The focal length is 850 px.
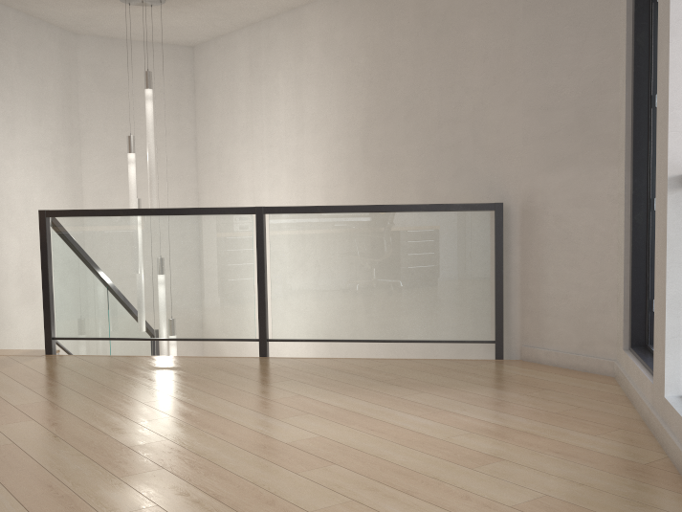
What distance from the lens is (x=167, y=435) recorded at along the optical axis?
3.73 metres

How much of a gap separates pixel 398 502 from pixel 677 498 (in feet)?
3.07

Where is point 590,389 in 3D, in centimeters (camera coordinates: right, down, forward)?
(133, 71, 447)

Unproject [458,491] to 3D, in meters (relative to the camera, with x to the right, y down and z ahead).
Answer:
(0.41, 0.81, 2.90)

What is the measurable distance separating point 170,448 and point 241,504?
2.61 ft

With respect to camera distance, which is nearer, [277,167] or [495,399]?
[495,399]

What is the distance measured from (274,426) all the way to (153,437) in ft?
1.75

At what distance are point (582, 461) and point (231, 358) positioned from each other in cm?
295

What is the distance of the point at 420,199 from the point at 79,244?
2.39m

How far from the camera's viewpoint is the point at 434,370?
5067 mm

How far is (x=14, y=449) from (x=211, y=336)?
2245 millimetres

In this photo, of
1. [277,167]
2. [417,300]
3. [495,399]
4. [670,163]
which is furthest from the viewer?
[277,167]

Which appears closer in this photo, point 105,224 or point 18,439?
point 18,439

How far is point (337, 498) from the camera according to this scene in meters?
2.87

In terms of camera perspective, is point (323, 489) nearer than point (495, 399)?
Yes

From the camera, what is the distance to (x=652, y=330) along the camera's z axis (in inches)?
174

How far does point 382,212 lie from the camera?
5.49 meters

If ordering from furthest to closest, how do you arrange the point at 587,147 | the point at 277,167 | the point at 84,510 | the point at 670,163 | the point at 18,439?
the point at 277,167 → the point at 587,147 → the point at 18,439 → the point at 670,163 → the point at 84,510

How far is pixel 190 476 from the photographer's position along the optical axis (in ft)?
10.4

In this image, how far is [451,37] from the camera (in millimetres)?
5770

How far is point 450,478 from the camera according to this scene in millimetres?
3052

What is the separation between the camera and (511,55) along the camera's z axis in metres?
5.33

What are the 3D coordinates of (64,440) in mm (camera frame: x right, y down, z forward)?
(-1195, 799, 3695)
